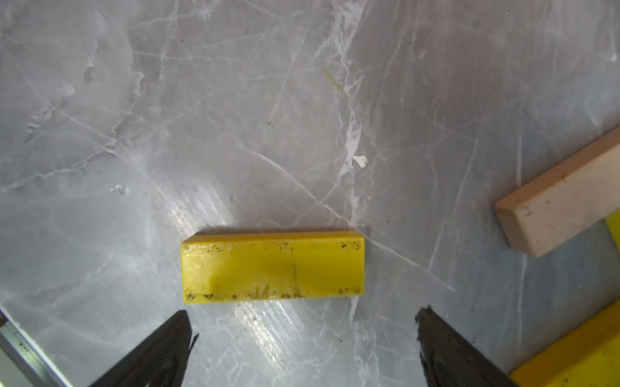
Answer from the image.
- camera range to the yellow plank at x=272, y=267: 112 millimeters
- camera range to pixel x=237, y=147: 120 millimeters
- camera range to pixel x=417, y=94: 125 millimeters
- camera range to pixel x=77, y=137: 113 millimeters
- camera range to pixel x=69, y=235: 116 millimeters
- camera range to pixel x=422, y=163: 129 millimeters
